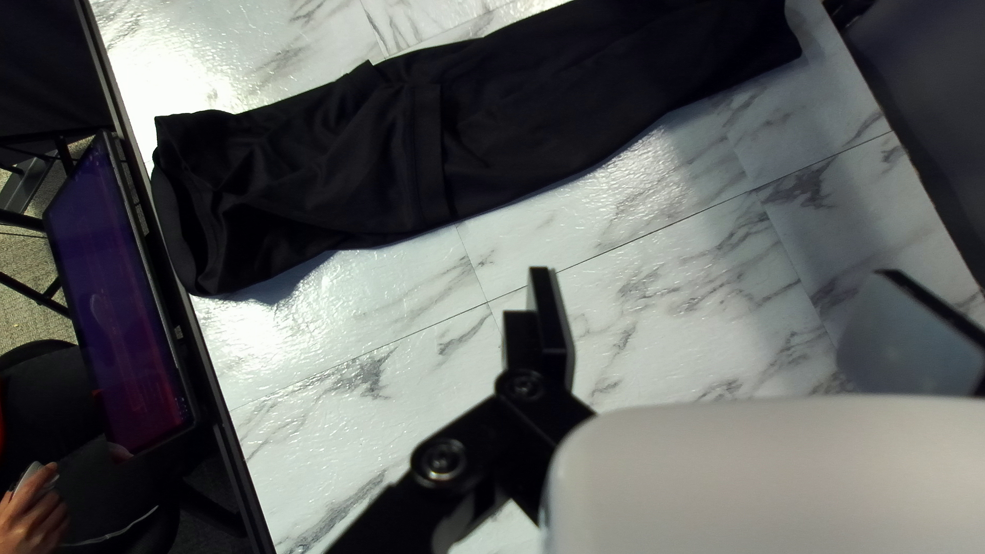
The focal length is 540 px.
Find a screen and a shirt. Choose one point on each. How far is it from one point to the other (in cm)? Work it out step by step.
Screen: at (119, 297), depth ≈ 63.5 cm
Shirt: at (513, 123), depth ≈ 58.8 cm
Gap in the image plane ≈ 49.8 cm
Depth gap = 63.5 - 58.8 = 4.7 cm
Distance = √(gap in the image plane² + depth gap²) = √(49.8² + 4.7²) = 50.0 cm
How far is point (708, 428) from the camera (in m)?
0.08
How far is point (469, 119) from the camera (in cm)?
59.5
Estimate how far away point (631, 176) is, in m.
0.58
